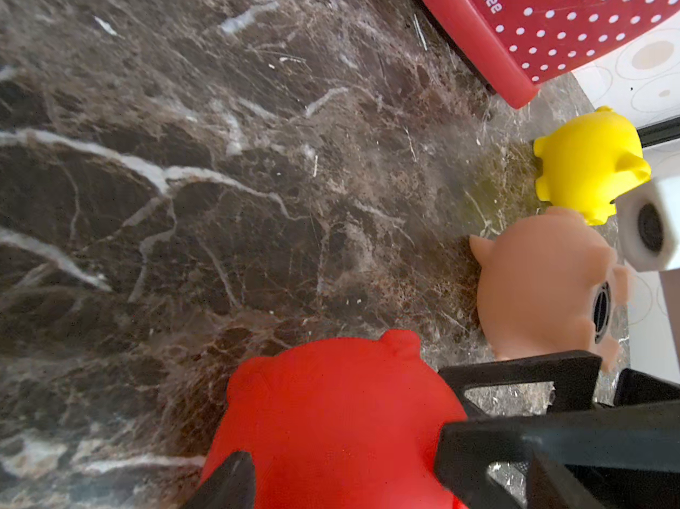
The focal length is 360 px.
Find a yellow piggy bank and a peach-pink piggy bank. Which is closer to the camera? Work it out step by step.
Yellow piggy bank: pixel (588, 164), depth ~ 39.0 cm
Peach-pink piggy bank: pixel (537, 290), depth ~ 26.0 cm
Compare the depths: 26.0 < 39.0
Closer to the camera: peach-pink piggy bank
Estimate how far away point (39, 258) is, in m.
0.126
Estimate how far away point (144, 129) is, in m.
0.152
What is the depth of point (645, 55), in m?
0.606
